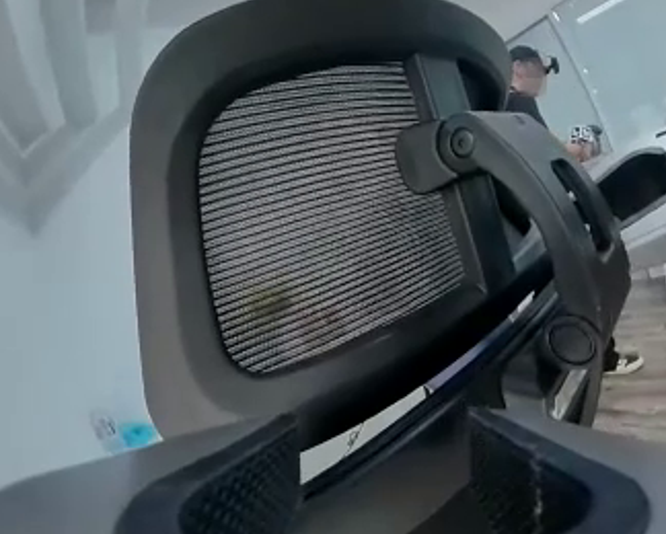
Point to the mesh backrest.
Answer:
(315, 239)

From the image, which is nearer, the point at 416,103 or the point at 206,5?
the point at 416,103

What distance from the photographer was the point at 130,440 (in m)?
0.933

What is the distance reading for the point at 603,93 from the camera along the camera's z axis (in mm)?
1619

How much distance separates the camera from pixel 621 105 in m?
1.549

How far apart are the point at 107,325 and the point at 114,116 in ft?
2.762

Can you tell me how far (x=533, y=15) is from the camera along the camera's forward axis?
1.769 m

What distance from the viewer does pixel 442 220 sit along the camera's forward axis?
4.61 inches

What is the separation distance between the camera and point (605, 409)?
0.974m

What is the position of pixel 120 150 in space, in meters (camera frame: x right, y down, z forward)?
(-0.880, -0.456, 1.121)

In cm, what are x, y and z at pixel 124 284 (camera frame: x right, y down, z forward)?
(-78.4, 7.1, 108.3)

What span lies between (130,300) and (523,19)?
329.6 centimetres

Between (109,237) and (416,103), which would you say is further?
(109,237)

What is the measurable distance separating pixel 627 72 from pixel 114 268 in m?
3.339

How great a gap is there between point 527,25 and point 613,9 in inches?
29.12

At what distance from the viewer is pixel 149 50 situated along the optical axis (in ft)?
3.941

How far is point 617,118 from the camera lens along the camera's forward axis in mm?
1604
